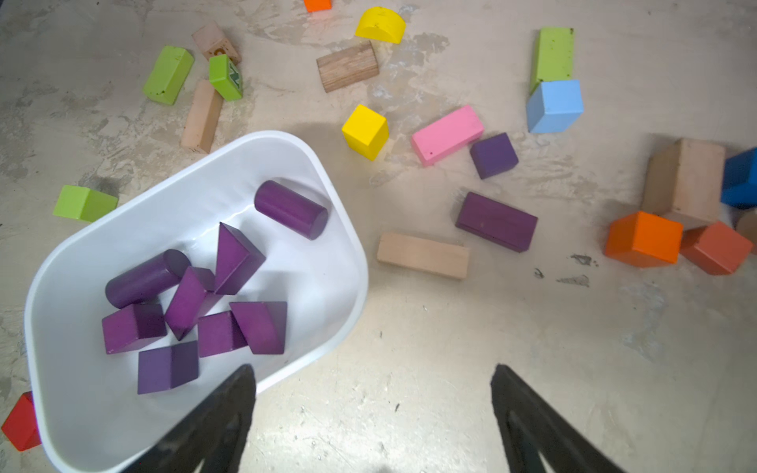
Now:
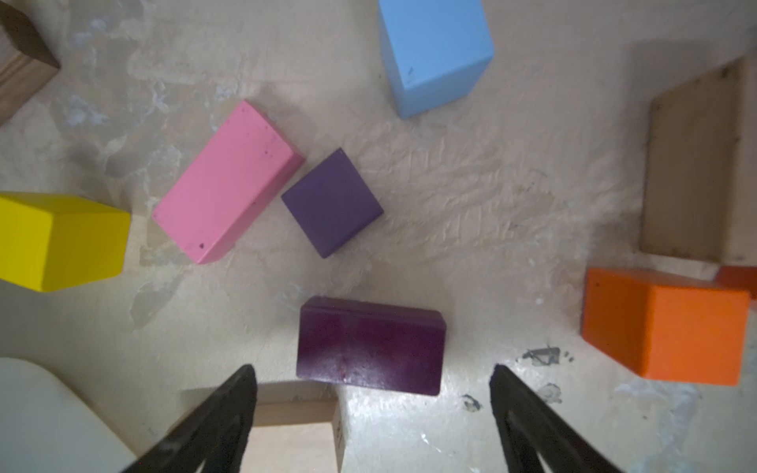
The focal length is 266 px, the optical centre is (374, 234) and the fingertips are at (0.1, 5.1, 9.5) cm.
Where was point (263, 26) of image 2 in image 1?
[474, 83]
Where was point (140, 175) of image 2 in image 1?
[398, 123]
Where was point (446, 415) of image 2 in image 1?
[524, 275]
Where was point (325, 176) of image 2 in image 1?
[495, 142]
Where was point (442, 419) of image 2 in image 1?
[521, 277]
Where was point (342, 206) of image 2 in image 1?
[500, 156]
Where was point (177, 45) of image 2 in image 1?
[434, 79]
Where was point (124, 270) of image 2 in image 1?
[375, 160]
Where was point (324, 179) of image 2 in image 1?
[495, 142]
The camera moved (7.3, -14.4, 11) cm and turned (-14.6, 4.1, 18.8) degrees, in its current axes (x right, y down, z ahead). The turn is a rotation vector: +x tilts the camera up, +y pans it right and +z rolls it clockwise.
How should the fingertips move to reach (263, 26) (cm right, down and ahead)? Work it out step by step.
In image 1: (474, 83)
Lens distortion: small
Without the rotation = (474, 83) rotated by (14.6, -4.1, -18.8) degrees = (396, -48)
Shift in x = 396 - 263 = 133 px
Pixels from centre = 396 - 374 = 22 px
Depth = (focal length * move right - pixels from centre * move ahead) / shift = (266 * 7.3 - 22 * 11) / 133 = (1941.8 - 242) / 133 = 1699.8 / 133 = 12.8 cm
Right of the camera ≈ -5.4 cm
Down from the camera ≈ -9.3 cm
Offset = (right, down, depth) - fingertips = (-5.4, -9.3, 12.8) - (0.1, 5.1, 9.5) = (-5.5, -14.4, 3.3) cm
Between the fingers? no
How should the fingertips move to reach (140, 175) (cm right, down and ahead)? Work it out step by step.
In image 1: (398, 123)
Lens distortion: small
Without the rotation = (398, 123) rotated by (14.6, -4.1, -18.8) degrees = (326, 34)
Shift in x = 326 - 140 = 186 px
Pixels from centre = 326 - 374 = -48 px
Depth = (focal length * move right - pixels from centre * move ahead) / shift = (266 * 7.3 - (-48) * 11) / 186 = (1941.8 - (-528)) / 186 = 2469.8 / 186 = 13.3 cm
Right of the camera ≈ -11.7 cm
Down from the camera ≈ -2.8 cm
Offset = (right, down, depth) - fingertips = (-11.7, -2.8, 13.3) - (0.1, 5.1, 9.5) = (-11.8, -7.9, 3.8) cm
Between the fingers? no
